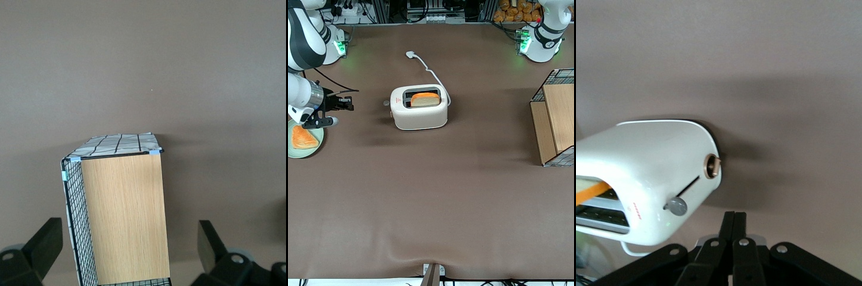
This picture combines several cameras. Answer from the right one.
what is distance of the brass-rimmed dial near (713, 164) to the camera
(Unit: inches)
13.9 in
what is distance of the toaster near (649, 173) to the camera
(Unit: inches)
10.1 in
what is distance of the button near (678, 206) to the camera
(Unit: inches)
10.3 in
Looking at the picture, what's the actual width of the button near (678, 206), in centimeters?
2.5 cm
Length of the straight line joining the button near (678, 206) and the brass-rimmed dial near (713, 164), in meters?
0.103 m
